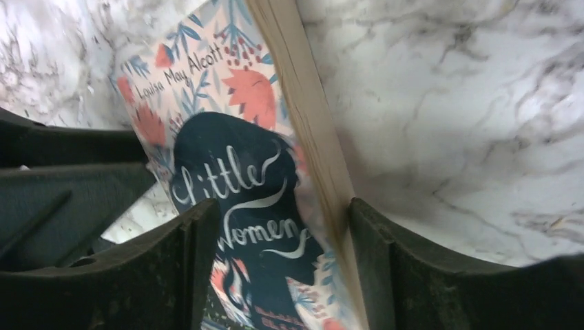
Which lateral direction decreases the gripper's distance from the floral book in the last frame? left
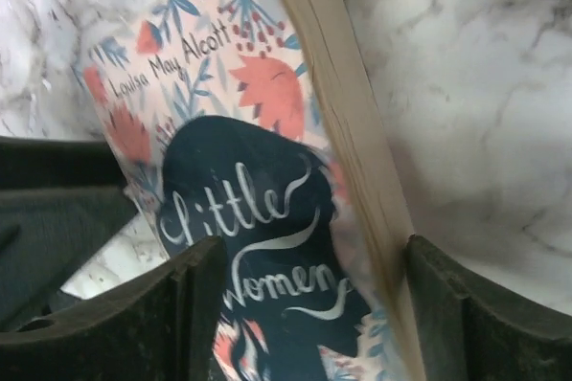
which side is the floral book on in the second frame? left
